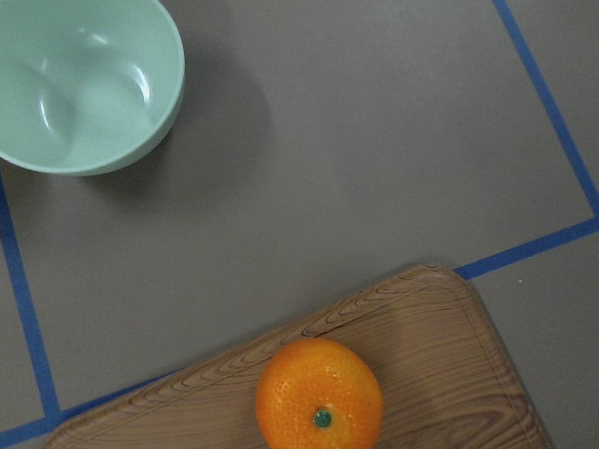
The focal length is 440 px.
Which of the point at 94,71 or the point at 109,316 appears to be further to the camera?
the point at 94,71

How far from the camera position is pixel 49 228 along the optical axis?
0.985 feet

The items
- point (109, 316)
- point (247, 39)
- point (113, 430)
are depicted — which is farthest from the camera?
point (247, 39)

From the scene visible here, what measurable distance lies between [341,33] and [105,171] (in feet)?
0.654

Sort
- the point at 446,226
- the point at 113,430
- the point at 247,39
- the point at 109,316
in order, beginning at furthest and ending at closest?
the point at 247,39, the point at 446,226, the point at 109,316, the point at 113,430

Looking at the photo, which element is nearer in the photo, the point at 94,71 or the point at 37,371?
the point at 37,371

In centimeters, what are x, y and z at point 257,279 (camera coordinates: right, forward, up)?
(-2.9, 29.9, -3.7)

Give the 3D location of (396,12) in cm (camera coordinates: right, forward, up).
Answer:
(7.5, 34.5, 16.5)

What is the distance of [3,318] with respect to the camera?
288 mm

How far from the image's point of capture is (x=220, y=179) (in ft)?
1.020

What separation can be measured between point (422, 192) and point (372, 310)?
0.305 feet

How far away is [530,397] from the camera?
29.0 centimetres

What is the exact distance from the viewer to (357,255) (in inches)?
11.99

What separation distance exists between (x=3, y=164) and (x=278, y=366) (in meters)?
0.238

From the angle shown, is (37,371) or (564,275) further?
(564,275)

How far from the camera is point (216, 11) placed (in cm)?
33.6

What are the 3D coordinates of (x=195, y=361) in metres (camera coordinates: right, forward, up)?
(-0.068, 0.288, -0.089)

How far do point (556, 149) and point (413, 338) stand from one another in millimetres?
180

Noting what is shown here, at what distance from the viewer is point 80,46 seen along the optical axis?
0.309m

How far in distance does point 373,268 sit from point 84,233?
197mm

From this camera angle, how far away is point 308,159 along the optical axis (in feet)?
1.037

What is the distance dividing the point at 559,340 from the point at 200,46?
1.077ft

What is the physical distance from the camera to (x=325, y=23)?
0.338 meters
